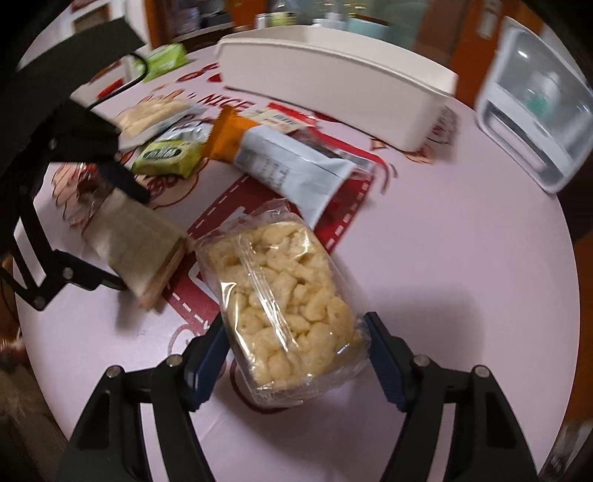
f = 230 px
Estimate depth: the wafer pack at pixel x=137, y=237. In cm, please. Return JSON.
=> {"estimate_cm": 13.1}
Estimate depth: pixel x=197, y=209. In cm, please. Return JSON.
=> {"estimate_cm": 16.1}
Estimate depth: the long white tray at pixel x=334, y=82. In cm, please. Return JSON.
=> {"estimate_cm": 17.9}
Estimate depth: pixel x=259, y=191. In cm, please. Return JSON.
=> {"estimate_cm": 17.0}
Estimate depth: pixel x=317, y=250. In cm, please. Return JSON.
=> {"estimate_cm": 11.0}
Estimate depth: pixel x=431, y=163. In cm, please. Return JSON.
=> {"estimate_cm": 20.6}
